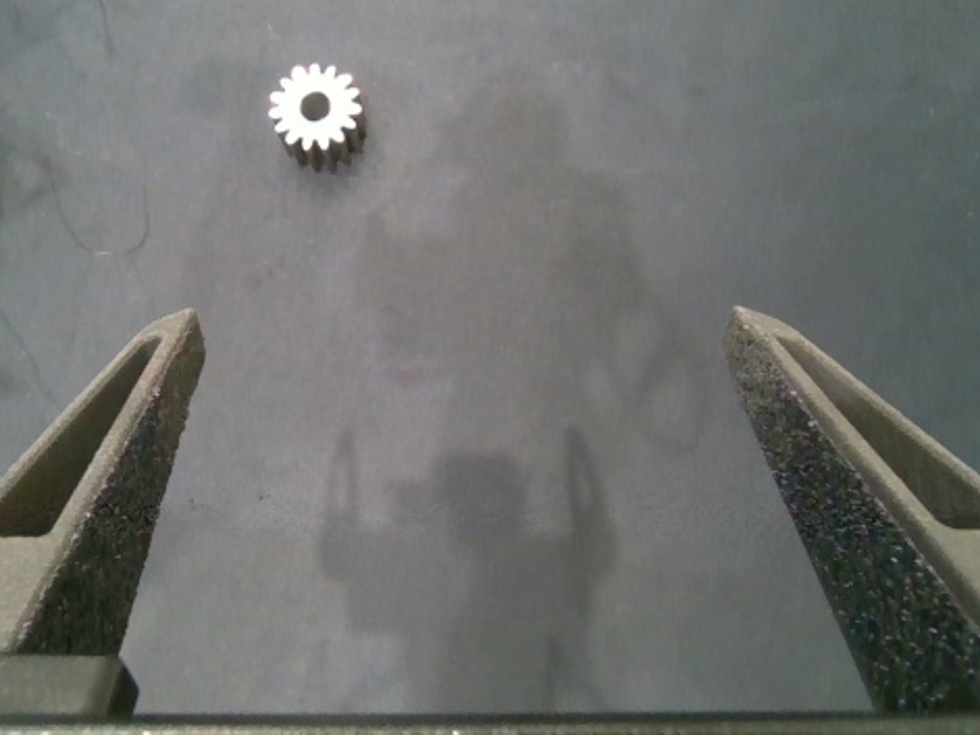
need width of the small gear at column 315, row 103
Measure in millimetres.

42 millimetres

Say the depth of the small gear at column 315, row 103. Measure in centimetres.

31.5 centimetres

